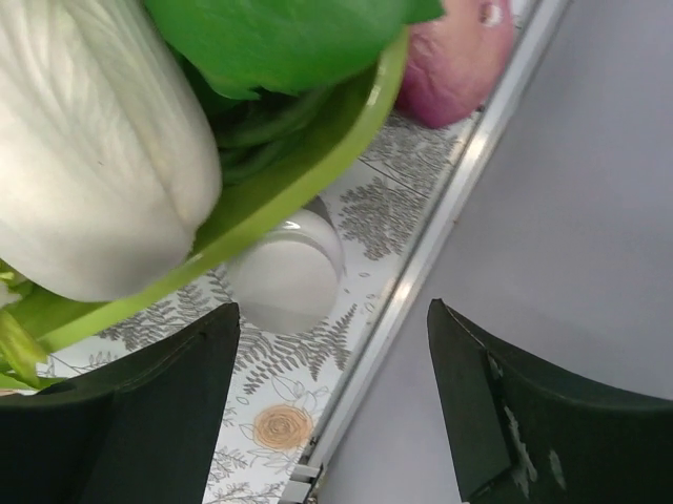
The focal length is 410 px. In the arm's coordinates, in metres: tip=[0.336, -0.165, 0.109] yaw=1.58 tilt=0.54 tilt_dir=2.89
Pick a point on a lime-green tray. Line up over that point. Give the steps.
Lime-green tray: at (315, 156)
Spot straight below the gripper: (329, 296)
Error right in the image: about -0.003 m
Error up in the image: about 0.052 m
Image right, in the arm's axes = (cos(yaw), sin(yaw)) = (cos(1.58), sin(1.58)) = (-0.009, 1.000)
Image up, in the arm's axes = (-sin(yaw), cos(yaw)) = (-1.000, -0.009)
Move = error right * image right + error up * image up = -0.003 * (-0.009, 1.000) + 0.052 * (-1.000, -0.009) = (-0.052, -0.003) m
New position = tip + move = (0.336, -0.165) + (-0.052, -0.003) = (0.284, -0.168) m
Distance to move = sqrt((-0.052)^2 + (-0.003)^2) = 0.052 m
Lined up before the move (within 0.02 m)? 0.052 >= 0.02, so no
